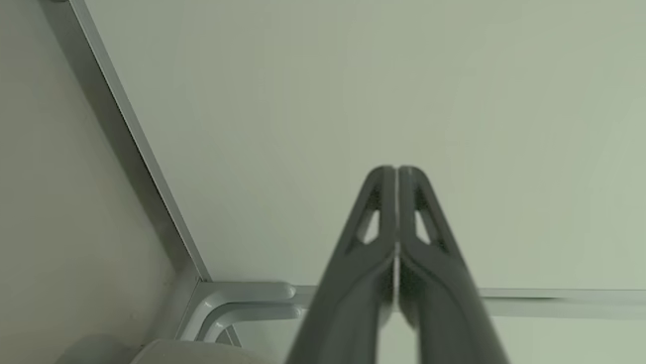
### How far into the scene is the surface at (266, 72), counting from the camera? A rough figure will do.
63cm

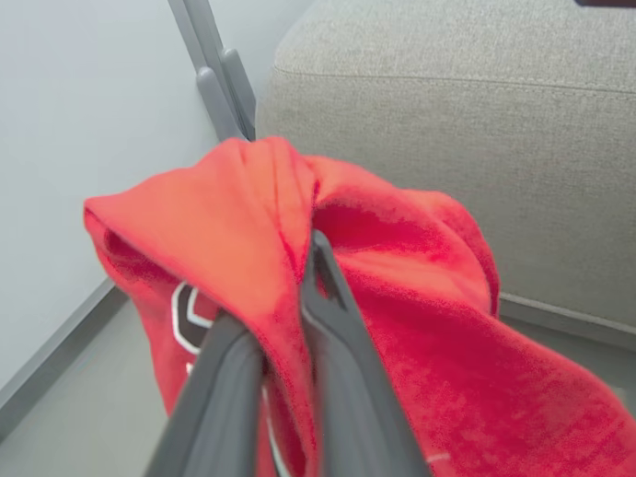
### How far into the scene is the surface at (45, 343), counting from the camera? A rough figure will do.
57cm

